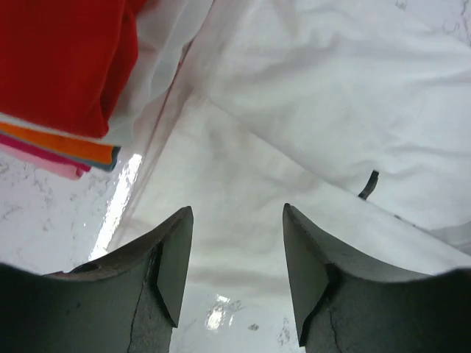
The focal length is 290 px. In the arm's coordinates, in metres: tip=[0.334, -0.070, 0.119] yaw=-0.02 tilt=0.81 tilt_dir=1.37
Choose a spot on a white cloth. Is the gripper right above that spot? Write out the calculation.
White cloth: pixel (302, 95)
Where the gripper would land: (214, 188)
Offset right in the image ≈ 0.081 m
Offset up in the image ≈ 0.083 m
Image right, in the arm's axes = (cos(yaw), sin(yaw)) = (cos(-0.02), sin(-0.02)) = (1.000, -0.020)
Image up, in the arm's axes = (-sin(yaw), cos(yaw)) = (0.020, 1.000)
Move = offset right × image right + offset up × image up = 0.081 × (1.000, -0.020) + 0.083 × (0.020, 1.000) = (0.083, 0.081) m
Target = tip + move = (0.334, -0.070) + (0.083, 0.081) = (0.417, 0.011) m
Distance to move = √(0.083² + 0.081²) = 0.116 m
Lined up (within 0.02 m)? 0.116 ≥ 0.02, so no
